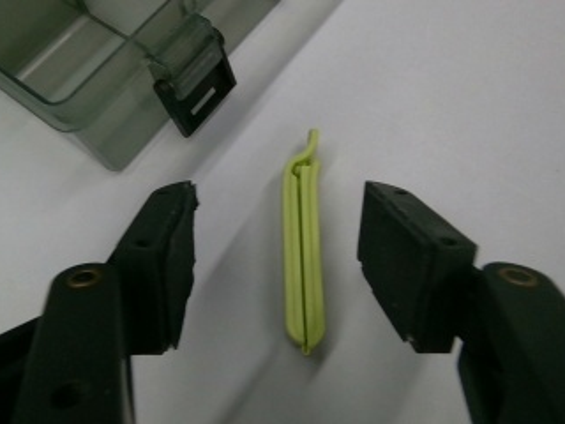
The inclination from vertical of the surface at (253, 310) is 90 degrees.
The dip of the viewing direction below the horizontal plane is 70 degrees.
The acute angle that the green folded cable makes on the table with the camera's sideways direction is 90 degrees.
